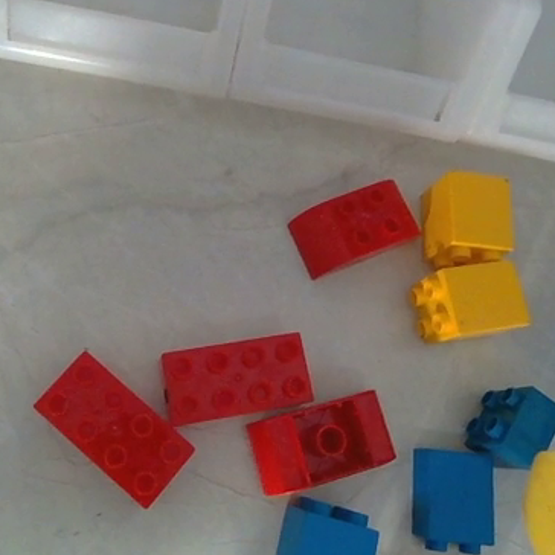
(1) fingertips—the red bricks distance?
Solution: Around 17.0cm.
